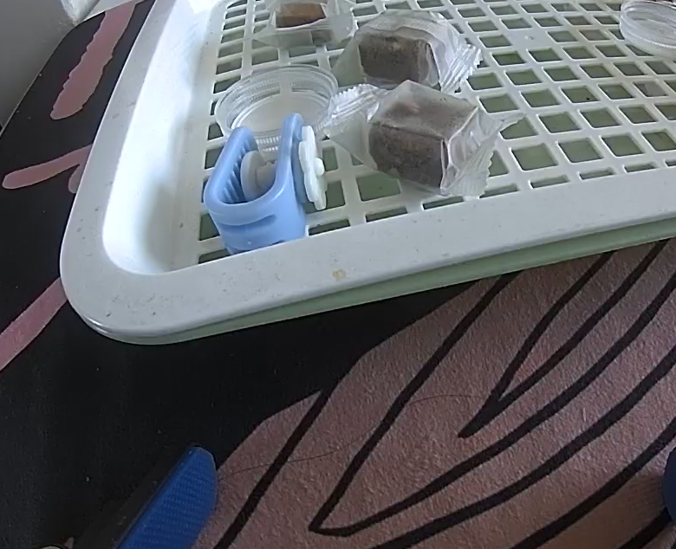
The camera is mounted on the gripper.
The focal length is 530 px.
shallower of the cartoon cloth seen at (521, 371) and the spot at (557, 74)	The cartoon cloth seen at (521, 371)
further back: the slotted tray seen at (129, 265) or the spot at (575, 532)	The slotted tray seen at (129, 265)
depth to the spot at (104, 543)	75 millimetres
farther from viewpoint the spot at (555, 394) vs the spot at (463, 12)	The spot at (463, 12)
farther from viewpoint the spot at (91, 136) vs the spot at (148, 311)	The spot at (91, 136)
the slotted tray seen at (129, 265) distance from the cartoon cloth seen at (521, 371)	96 millimetres
